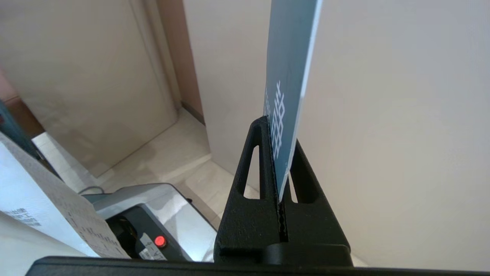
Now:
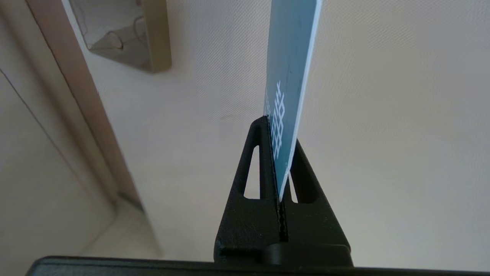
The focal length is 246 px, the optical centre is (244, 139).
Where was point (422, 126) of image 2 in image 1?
out of view
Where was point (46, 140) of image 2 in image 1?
[134, 27]
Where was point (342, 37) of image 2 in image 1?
out of view
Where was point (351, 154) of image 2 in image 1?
out of view
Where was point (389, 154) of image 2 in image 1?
out of view
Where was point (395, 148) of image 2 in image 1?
out of view
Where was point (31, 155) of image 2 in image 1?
[124, 37]
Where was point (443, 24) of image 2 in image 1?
out of view
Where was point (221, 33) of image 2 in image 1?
out of view
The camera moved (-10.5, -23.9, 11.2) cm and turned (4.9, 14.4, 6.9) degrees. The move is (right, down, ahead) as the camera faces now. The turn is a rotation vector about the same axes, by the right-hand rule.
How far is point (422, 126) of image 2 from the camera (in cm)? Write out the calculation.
Match in image 1: out of view, so can't triangulate
Depth: about 14.4 cm
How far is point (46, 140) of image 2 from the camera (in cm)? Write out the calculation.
Match in image 1: (134, 27)
Lens distortion: small
Without the rotation = (134, 27) rotated by (-4.9, -14.4, -6.9) degrees = (40, 55)
Parallax in y = 55 - 140 = -85 px
Pixels from centre = 55 - 139 = -84 px
Depth = (focal length * move down - pixels from centre * move ahead) / parallax = (246 * (-23.9) - (-84) * 11.2) / (-85) = (-5879.4 - (-940.8)) / (-85) = -4938.6 / (-85) = 58.1 cm
